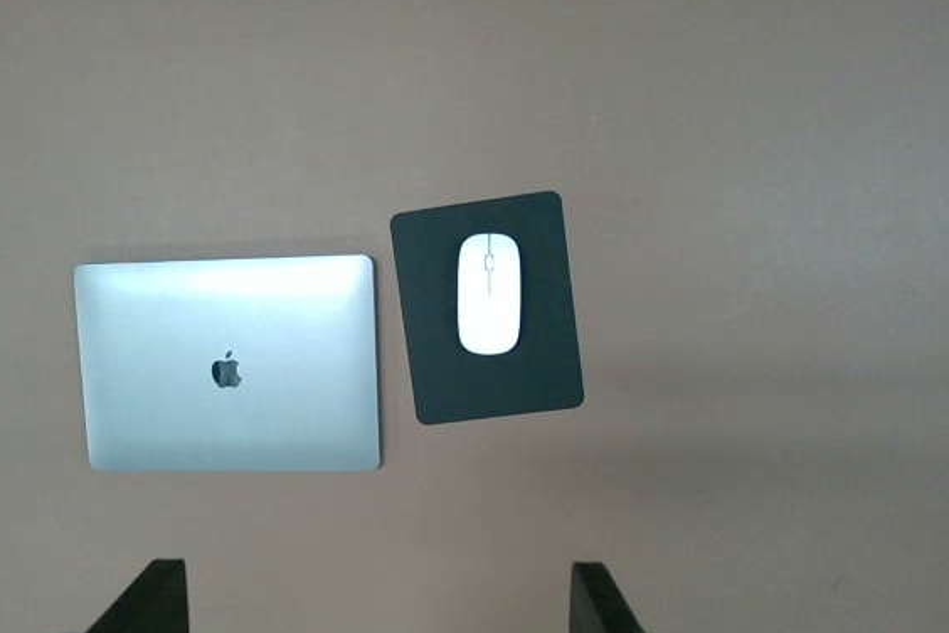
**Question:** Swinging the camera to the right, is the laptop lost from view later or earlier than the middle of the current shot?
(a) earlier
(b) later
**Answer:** (a)

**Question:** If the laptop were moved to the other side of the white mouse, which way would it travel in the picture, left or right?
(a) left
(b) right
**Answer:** (b)

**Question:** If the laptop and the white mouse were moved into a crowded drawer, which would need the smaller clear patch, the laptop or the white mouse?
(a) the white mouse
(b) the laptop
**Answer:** (a)

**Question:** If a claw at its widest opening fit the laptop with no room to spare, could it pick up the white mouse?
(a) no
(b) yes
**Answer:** (b)

